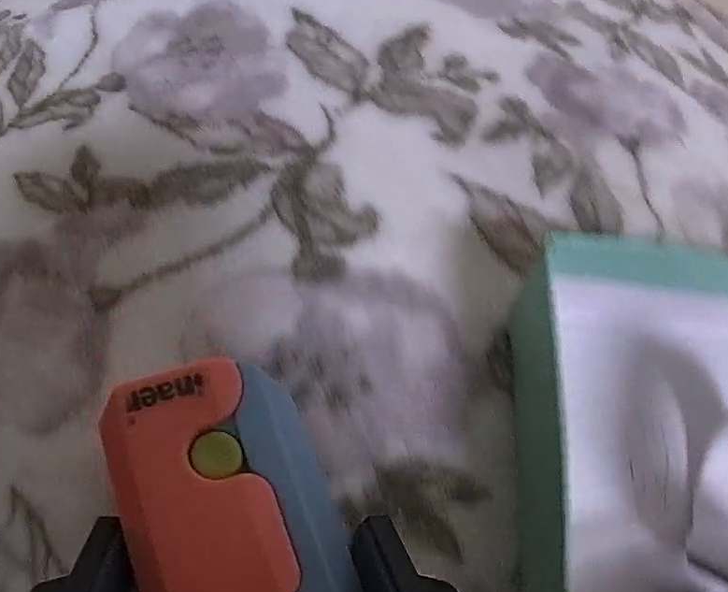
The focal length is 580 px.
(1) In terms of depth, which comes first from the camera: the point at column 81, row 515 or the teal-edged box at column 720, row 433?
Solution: The point at column 81, row 515.
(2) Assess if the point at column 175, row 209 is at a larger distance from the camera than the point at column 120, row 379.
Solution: Yes.
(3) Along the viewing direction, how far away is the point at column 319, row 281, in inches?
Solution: 6.0 inches.
